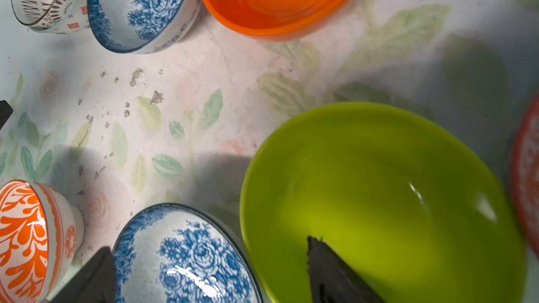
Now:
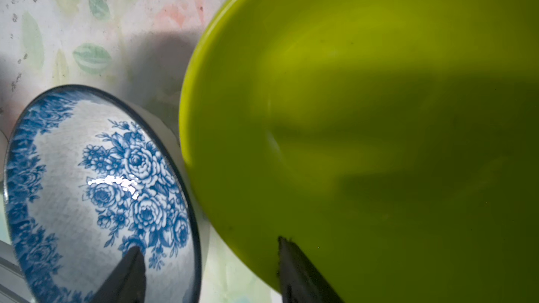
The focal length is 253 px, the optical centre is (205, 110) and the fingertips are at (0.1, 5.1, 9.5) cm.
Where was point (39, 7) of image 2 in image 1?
[128, 121]
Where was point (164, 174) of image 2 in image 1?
[224, 266]
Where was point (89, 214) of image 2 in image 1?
[160, 296]
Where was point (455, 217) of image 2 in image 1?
out of view
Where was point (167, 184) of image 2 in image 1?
[226, 275]
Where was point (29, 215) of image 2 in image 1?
[121, 294]
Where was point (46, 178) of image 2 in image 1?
[135, 263]
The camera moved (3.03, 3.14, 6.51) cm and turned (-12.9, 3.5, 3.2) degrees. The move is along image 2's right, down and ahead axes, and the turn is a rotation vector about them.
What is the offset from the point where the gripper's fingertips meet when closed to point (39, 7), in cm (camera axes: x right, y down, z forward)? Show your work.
In image 1: (128, 121)
Lens distortion: small
Without the rotation = (128, 121) rotated by (12.9, -3.5, -3.2) degrees = (109, 68)
Disparity in x = 109 - 39 = 70 px
Pixels from centre = 109 - 205 = -96 px
Depth = (focal length * move right - pixels from centre * move ahead) / disparity = (253 * 3.03 - (-96) * 6.51) / 70 = (766.59 - (-624.96)) / 70 = 1391.55 / 70 = 19.9 cm
Right of the camera ~ -13.2 cm
Down from the camera ~ -7.6 cm
From the fingertips = (right, down, depth) - fingertips = (-13.2, -7.6, 19.9) - (0.1, 5.1, 9.5) = (-13.3, -12.7, 10.4) cm
Between the fingers? no
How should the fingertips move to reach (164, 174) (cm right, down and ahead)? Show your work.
In image 1: (224, 266)
Lens distortion: small
Without the rotation = (224, 266) rotated by (12.9, -3.5, -3.2) degrees = (214, 195)
Disparity in x = 214 - 164 = 50 px
Pixels from centre = 214 - 205 = 9 px
Depth = (focal length * move right - pixels from centre * move ahead) / disparity = (253 * 3.03 - 9 * 6.51) / 50 = (766.59 - 58.59) / 50 = 708 / 50 = 14.2 cm
Right of the camera ~ -2.3 cm
Down from the camera ~ 3.4 cm
From the fingertips = (right, down, depth) - fingertips = (-2.3, 3.4, 14.2) - (0.1, 5.1, 9.5) = (-2.4, -1.7, 4.7) cm
Between the fingers? no
